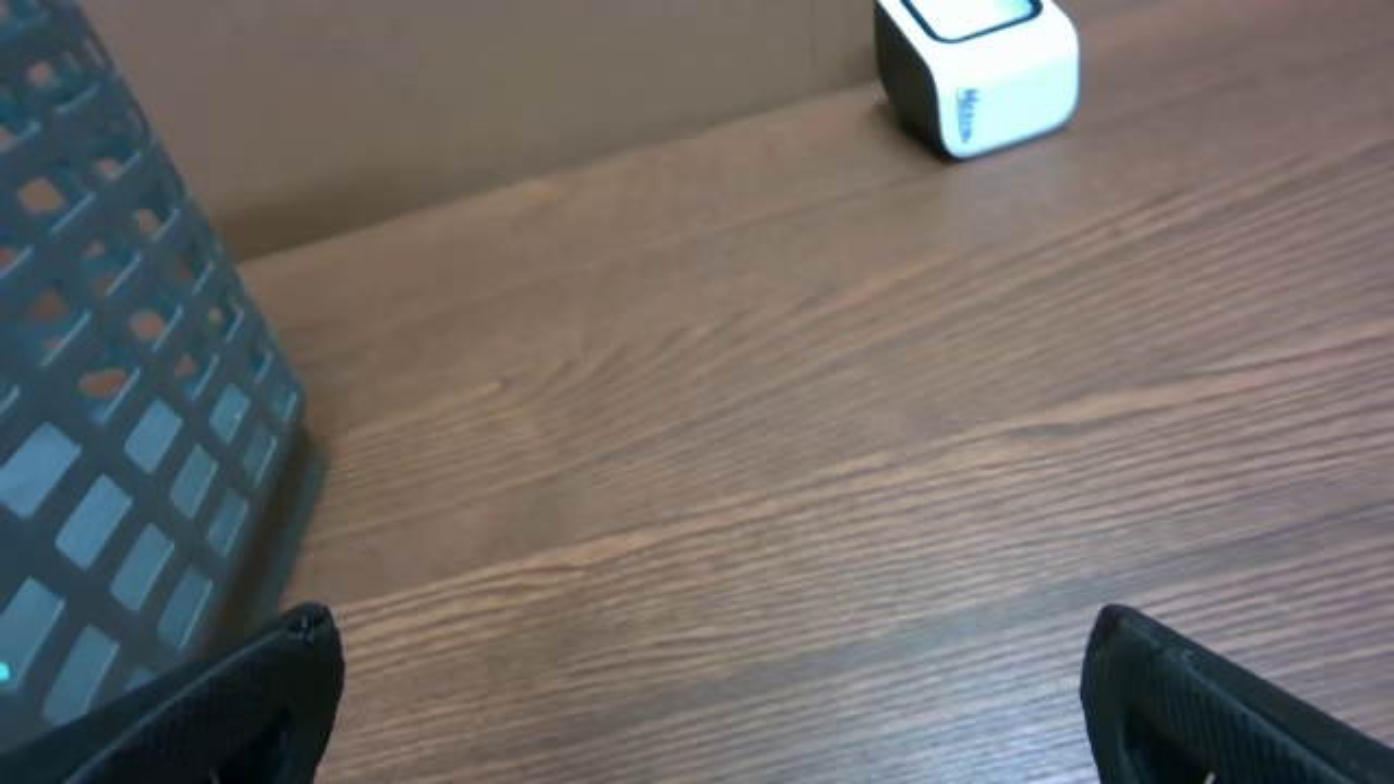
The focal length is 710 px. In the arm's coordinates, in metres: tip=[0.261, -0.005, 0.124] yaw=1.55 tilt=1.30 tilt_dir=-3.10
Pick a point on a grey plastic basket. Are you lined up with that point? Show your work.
Grey plastic basket: at (153, 395)
Where the gripper would land if it went straight down: below the picture
Error right in the picture ≈ -0.194 m
Error up in the picture ≈ 0.124 m
Picture right, in the arm's axes = (cos(yaw), sin(yaw)) = (cos(1.55), sin(1.55)) = (0.021, 1.000)
Picture up, in the arm's axes = (-sin(yaw), cos(yaw)) = (-1.000, 0.021)
Move = error right × picture right + error up × picture up = -0.194 × (0.021, 1.000) + 0.124 × (-1.000, 0.021) = (-0.128, -0.191) m
Goal = tip + move = (0.261, -0.005) + (-0.128, -0.191) = (0.133, -0.196) m
Distance to move = √((-0.128)² + (-0.191)²) = 0.230 m
Lined up (within 0.02 m)? 0.230 ≥ 0.02, so no
